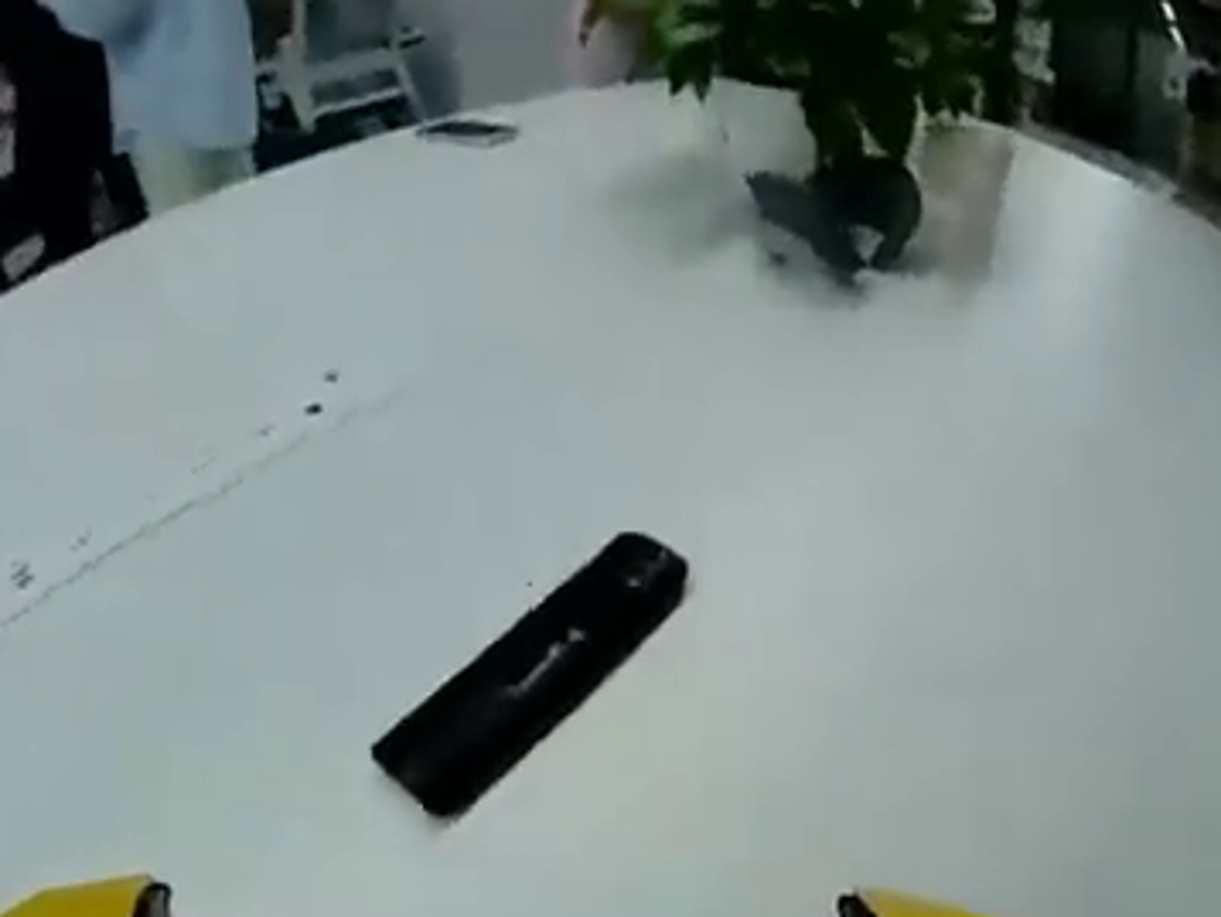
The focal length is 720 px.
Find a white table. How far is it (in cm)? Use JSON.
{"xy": [960, 615], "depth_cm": 28.5}
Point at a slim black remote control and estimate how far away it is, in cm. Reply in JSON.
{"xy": [533, 669], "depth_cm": 27.2}
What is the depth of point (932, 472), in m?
0.355
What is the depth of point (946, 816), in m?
0.221
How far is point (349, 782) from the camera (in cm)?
25.4
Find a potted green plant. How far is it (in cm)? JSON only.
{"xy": [837, 35], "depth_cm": 44.2}
